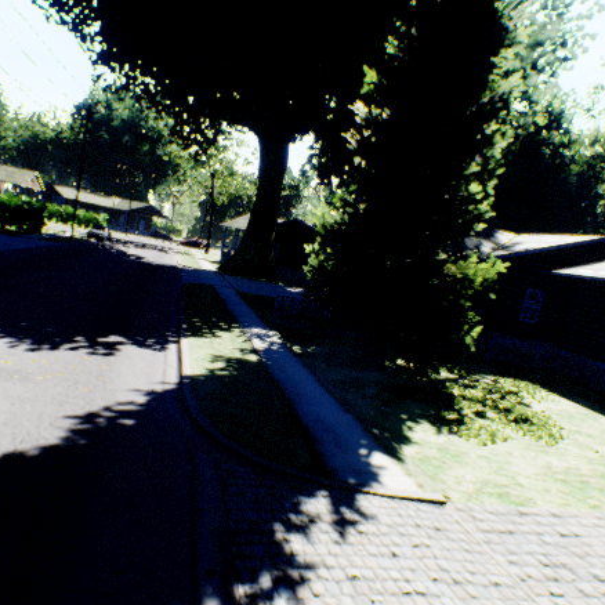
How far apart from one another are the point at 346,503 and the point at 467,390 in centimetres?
910

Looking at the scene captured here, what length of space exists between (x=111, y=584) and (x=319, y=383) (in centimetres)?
733

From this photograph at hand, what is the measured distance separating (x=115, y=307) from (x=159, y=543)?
38.7ft

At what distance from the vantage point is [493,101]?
41.3ft

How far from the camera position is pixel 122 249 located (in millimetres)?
41650

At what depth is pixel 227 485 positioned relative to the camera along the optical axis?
5443mm

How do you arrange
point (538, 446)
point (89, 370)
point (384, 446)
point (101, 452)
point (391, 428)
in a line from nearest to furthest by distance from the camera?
1. point (101, 452)
2. point (384, 446)
3. point (89, 370)
4. point (391, 428)
5. point (538, 446)

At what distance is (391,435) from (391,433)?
0.51ft

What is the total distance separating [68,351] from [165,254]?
3931 centimetres

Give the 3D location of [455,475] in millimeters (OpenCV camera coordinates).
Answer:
(2475, 2845, 7350)

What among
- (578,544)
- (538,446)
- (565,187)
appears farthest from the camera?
(565,187)

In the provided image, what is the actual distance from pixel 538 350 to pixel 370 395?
13435 millimetres

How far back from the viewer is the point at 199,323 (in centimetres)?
1439

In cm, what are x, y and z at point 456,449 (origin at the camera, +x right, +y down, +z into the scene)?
(291, 282, 858)

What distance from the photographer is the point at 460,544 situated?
17.6 feet

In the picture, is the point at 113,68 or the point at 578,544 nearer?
the point at 578,544

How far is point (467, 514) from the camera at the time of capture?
6.17 m

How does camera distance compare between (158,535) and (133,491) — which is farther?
(133,491)

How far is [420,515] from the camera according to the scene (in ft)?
18.9

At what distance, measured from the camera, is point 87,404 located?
6866 millimetres

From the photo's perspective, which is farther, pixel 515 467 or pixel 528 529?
pixel 515 467

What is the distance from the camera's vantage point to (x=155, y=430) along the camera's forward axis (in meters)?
6.46

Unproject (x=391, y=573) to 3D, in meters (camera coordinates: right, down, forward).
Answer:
(0.89, 2.74, 4.48)
